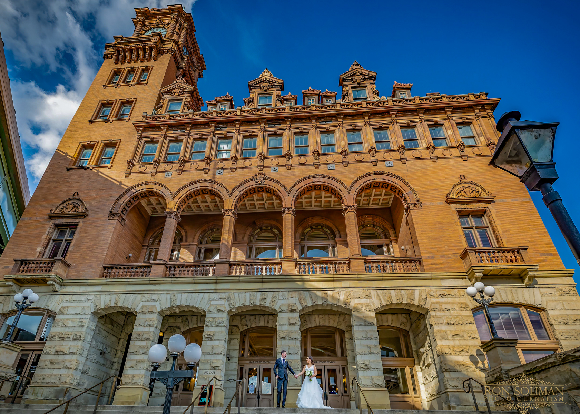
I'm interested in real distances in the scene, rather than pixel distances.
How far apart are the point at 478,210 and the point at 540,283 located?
430 cm

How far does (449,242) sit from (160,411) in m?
14.0

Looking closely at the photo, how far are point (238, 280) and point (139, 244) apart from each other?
8.72 m

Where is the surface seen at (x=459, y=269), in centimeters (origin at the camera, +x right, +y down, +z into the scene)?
(774, 285, 1606)

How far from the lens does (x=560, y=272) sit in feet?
50.2

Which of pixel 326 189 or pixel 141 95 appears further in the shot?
pixel 141 95

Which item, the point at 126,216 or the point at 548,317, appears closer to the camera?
the point at 548,317

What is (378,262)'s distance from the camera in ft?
56.0

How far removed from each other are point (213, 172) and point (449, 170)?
13.4m

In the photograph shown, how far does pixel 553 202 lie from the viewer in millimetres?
4953

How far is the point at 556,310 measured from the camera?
1459 cm

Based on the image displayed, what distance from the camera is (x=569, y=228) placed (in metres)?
4.68

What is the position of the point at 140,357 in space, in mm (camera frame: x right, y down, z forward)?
(-6376, 6398, 14938)

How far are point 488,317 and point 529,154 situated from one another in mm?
9206

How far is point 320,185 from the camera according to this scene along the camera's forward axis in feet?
64.5

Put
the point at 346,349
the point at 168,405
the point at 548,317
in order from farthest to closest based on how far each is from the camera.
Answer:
1. the point at 346,349
2. the point at 548,317
3. the point at 168,405

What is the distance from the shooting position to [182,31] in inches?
1368

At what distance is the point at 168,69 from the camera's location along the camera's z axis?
2928 centimetres

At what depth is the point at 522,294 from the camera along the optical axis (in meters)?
15.0

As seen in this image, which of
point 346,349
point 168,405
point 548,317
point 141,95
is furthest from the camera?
point 141,95

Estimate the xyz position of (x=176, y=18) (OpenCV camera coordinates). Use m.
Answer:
(-11.43, -19.08, 35.44)

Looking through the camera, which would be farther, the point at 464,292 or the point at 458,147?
the point at 458,147

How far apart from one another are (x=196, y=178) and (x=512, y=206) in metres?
17.1
